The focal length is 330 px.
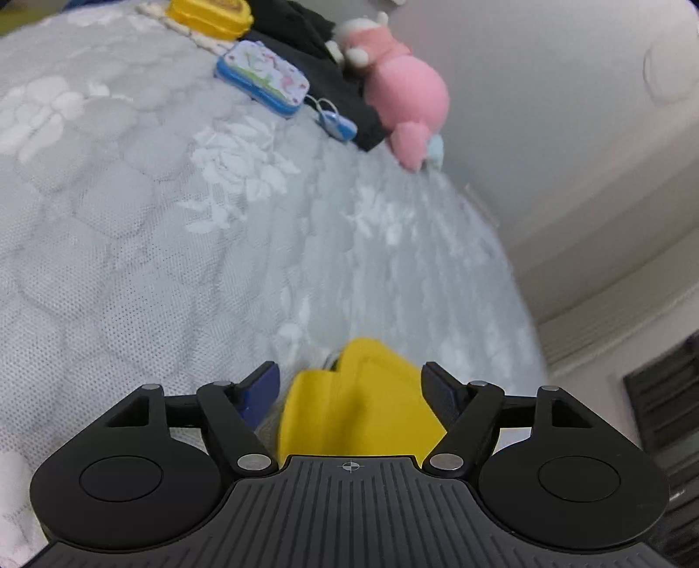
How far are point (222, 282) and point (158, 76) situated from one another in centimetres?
28.7

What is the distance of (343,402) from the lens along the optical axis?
0.186 m

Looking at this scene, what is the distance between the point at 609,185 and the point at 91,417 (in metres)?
1.673

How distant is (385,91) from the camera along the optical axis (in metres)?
0.693

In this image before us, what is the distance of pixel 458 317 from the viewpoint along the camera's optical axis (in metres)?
0.550

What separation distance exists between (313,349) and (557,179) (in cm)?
132.0

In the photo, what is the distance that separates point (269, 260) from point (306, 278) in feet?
0.144

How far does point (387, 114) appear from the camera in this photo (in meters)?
0.729

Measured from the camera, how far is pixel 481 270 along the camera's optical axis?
81.3 centimetres

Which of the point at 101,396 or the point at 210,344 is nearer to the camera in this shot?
the point at 101,396

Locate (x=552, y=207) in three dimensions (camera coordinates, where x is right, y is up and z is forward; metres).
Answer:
(0.886, 0.355, 1.197)

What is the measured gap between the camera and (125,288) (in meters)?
0.177

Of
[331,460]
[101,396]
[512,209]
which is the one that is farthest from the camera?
[512,209]

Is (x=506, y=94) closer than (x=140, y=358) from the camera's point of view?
No

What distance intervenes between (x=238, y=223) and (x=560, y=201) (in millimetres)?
1383

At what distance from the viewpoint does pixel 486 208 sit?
1.239 metres

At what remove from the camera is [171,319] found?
7.62 inches

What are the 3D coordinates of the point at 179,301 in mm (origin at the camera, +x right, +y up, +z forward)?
(-118, -9, 205)

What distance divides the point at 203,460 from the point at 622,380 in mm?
1936

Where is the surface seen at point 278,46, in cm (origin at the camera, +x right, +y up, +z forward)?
(-13.3, 45.3, 47.6)

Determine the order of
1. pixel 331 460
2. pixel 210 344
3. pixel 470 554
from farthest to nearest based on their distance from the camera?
1. pixel 210 344
2. pixel 331 460
3. pixel 470 554

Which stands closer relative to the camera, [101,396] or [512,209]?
[101,396]

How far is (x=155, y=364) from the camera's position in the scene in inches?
6.77
